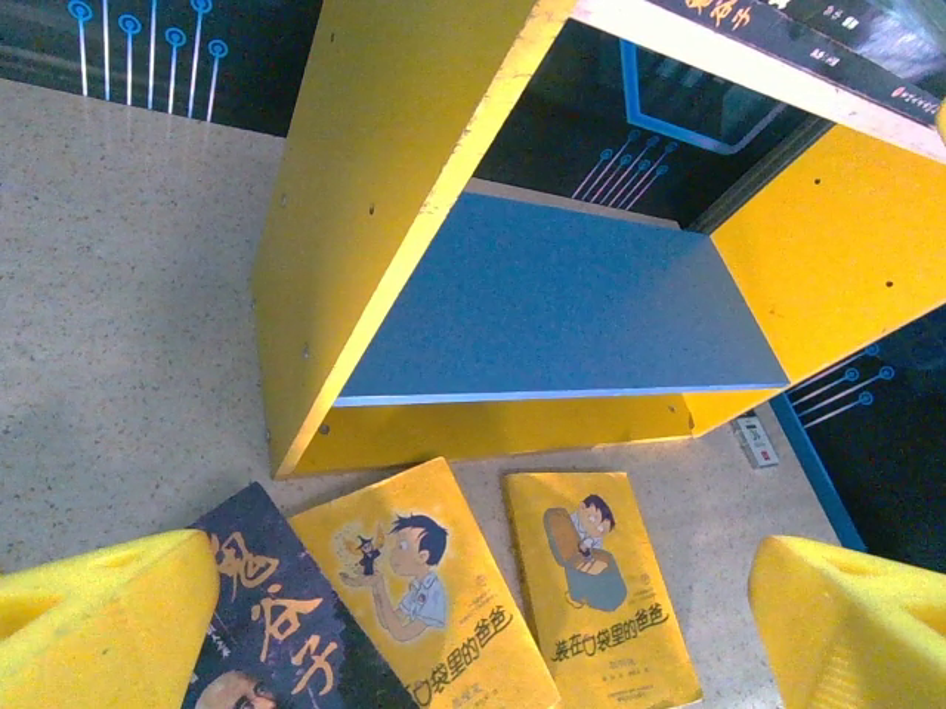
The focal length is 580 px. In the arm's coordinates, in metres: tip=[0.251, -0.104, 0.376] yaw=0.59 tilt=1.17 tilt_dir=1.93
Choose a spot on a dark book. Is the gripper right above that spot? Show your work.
Dark book: at (284, 646)
Going straight down, the gripper lands: below the picture
Error right in the picture ≈ 0.036 m
Error up in the picture ≈ 0.039 m
Picture right, in the arm's axes = (cos(yaw), sin(yaw)) = (cos(0.59), sin(0.59)) = (0.831, 0.556)
Picture up, in the arm's axes = (-sin(yaw), cos(yaw)) = (-0.556, 0.831)
Move = error right × picture right + error up × picture up = 0.036 × (0.831, 0.556) + 0.039 × (-0.556, 0.831) = (0.008, 0.052) m
Target = tip + move = (0.251, -0.104) + (0.008, 0.052) = (0.259, -0.052) m
Distance to move = √(0.008² + 0.052²) = 0.053 m
Lined up (within 0.02 m)? 0.053 ≥ 0.02, so no
